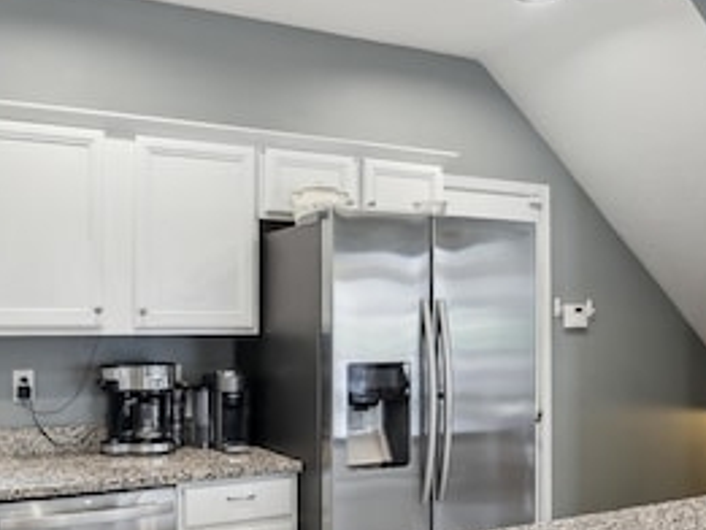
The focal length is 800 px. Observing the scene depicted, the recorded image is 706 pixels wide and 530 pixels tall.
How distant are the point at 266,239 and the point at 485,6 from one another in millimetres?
1380

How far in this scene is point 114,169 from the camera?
297 centimetres

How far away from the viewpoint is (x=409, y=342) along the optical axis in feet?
9.75

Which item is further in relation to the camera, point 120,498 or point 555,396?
point 555,396

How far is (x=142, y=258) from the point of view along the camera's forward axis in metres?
3.00

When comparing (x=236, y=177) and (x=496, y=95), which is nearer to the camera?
(x=236, y=177)

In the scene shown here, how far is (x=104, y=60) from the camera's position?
10.8ft

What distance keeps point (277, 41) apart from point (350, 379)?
5.49 feet

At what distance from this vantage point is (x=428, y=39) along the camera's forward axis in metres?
4.00

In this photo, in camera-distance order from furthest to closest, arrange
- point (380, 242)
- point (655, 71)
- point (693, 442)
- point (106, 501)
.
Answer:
point (693, 442) > point (655, 71) > point (380, 242) > point (106, 501)

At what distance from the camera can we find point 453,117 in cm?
421

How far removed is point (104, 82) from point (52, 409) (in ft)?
4.38

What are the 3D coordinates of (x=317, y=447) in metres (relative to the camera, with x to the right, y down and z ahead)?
(-0.13, 0.66, 2.82)

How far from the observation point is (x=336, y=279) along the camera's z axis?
286cm

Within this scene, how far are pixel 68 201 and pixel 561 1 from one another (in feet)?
7.14

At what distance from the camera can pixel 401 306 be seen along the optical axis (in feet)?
9.76

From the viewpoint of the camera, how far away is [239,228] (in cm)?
322

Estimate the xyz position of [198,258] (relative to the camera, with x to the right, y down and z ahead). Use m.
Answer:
(-0.61, -0.02, 3.12)

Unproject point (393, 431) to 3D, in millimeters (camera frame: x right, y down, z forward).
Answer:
(141, 628, 2965)

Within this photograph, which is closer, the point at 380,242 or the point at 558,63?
the point at 380,242

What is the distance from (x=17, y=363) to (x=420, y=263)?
1581 mm

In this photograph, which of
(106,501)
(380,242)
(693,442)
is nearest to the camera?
(106,501)

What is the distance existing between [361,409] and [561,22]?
2.00 meters
